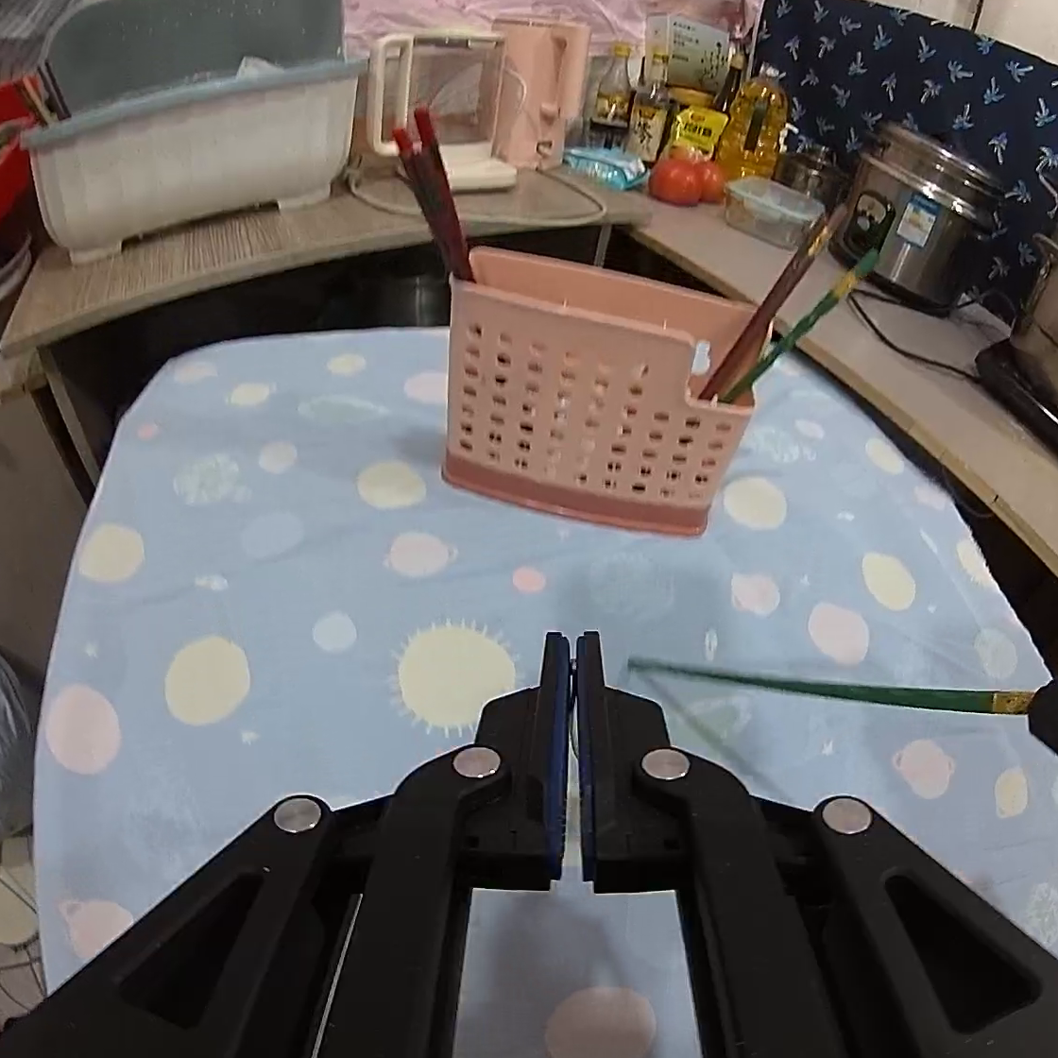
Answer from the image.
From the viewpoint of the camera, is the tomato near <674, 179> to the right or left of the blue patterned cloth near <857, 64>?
left
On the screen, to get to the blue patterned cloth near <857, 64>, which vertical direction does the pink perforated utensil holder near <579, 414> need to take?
up
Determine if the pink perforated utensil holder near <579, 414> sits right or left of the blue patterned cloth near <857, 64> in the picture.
left
